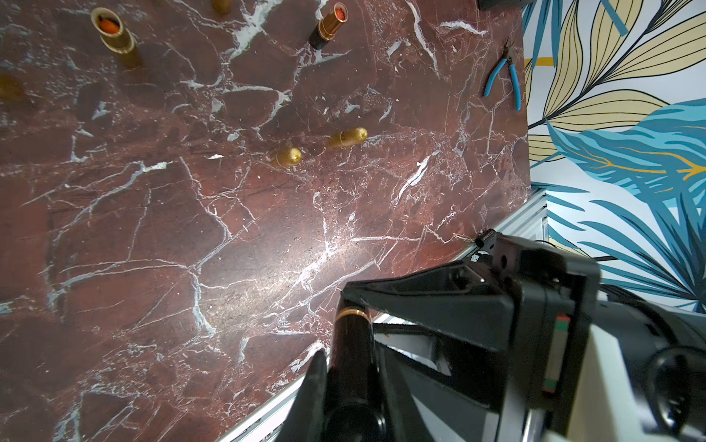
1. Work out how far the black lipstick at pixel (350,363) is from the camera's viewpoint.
The camera sees the black lipstick at pixel (350,363) at a depth of 8.6 cm.
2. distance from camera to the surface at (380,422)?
The distance from the camera to the surface at (380,422) is 6.9 cm.
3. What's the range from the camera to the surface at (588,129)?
The camera sees the surface at (588,129) at a depth of 54.0 cm.
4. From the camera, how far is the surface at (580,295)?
From the lens, the surface at (580,295) is about 9.6 cm away.
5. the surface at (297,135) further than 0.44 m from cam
no
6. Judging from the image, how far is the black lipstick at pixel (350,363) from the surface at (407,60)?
The actual distance between the black lipstick at pixel (350,363) and the surface at (407,60) is close to 41.0 cm.
